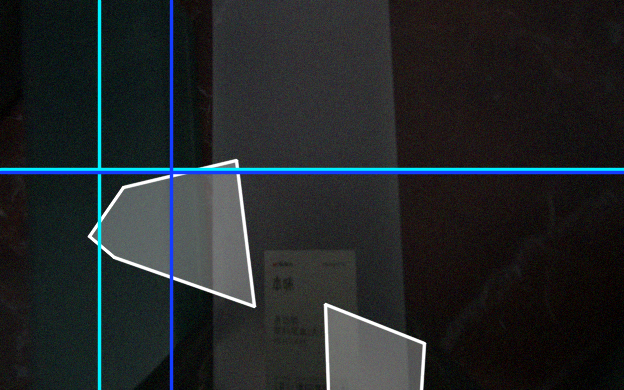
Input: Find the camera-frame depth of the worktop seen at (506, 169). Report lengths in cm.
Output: ~10.0 cm
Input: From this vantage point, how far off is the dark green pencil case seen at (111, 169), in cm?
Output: ~9.2 cm
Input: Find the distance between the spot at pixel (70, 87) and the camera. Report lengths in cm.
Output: ~9.5 cm
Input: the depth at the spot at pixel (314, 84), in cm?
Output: ~8.7 cm
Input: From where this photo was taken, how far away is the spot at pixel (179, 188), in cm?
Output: ~9.4 cm
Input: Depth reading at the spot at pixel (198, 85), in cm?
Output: ~11.5 cm
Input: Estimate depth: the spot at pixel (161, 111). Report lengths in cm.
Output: ~9.0 cm
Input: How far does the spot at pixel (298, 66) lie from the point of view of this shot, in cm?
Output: ~8.8 cm
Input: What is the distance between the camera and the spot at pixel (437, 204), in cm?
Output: ~10.2 cm
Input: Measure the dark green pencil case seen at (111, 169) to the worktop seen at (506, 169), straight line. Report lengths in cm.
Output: ~17.3 cm
